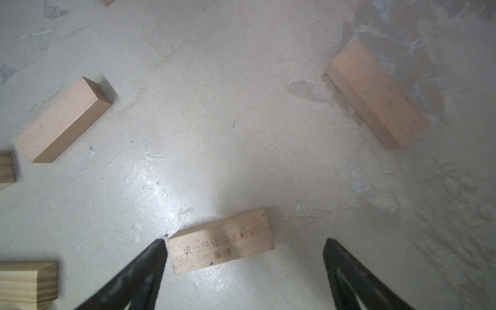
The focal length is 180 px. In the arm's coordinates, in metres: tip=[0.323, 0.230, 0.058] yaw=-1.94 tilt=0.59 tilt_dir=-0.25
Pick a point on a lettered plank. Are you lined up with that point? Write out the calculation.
Lettered plank: pixel (221, 241)
Spot straight below the gripper: (246, 233)
Error right in the picture ≈ -0.017 m
Error up in the picture ≈ -0.006 m
Picture right, in the arm's axes = (cos(yaw), sin(yaw)) = (cos(-1.94), sin(-1.94)) = (-0.361, -0.933)
Picture up, in the arm's axes = (-sin(yaw), cos(yaw)) = (0.933, -0.361)
Move = error right · picture right + error up · picture up = -0.017 · (-0.361, -0.933) + (-0.006) · (0.933, -0.361) = (0.001, 0.018) m
Target = tip + move = (0.323, 0.230) + (0.001, 0.018) = (0.324, 0.248) m
Distance to move = √(0.001² + 0.018²) = 0.018 m
Lined up (within 0.02 m)? 0.018 < 0.02, so yes
